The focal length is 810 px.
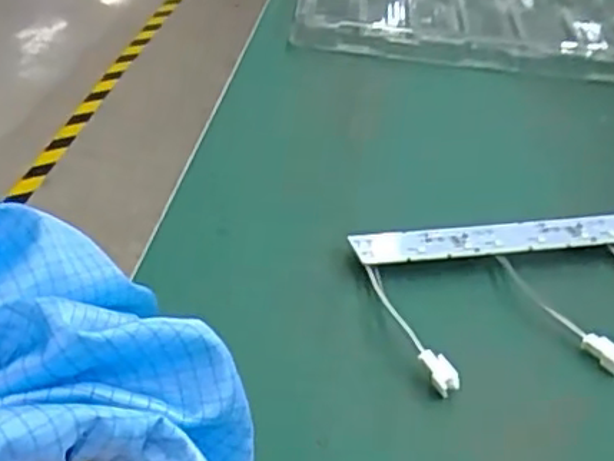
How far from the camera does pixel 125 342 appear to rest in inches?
8.31

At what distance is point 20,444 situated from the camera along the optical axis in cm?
18.2

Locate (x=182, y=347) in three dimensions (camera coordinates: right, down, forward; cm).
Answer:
(-3.5, 3.3, 22.5)

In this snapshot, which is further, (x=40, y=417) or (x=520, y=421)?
(x=520, y=421)

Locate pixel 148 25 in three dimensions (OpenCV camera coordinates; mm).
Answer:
(-491, -635, 2466)

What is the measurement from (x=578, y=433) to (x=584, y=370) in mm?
39

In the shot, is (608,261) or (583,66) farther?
(583,66)

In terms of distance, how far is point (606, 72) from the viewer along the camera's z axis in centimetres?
63.1

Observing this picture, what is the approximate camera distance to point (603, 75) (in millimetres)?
629

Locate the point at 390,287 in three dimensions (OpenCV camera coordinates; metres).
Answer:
(0.039, 0.027, 0.387)

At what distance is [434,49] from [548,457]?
38.3cm

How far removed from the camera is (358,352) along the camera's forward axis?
1.170 feet

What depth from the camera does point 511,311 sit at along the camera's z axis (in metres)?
0.38

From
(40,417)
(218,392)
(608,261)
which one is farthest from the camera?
(608,261)

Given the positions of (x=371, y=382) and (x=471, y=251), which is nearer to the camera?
(x=371, y=382)

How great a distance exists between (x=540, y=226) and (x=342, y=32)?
277mm

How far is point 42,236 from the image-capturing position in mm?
242

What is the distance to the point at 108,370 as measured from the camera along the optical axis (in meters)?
0.22

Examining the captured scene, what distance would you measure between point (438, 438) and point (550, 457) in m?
0.04

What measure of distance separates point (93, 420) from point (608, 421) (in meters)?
0.23

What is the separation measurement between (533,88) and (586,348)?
30.9 cm

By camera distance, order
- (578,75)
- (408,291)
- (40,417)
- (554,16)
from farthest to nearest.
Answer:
(554,16)
(578,75)
(408,291)
(40,417)

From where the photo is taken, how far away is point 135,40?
7.868 ft
